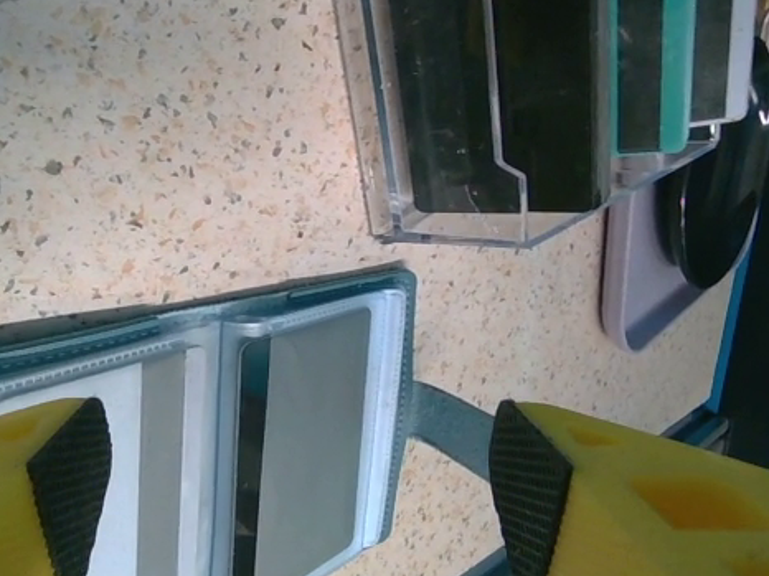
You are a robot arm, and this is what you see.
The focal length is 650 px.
finger-to-holder at pixel [160, 365] gap - 7.2 cm.
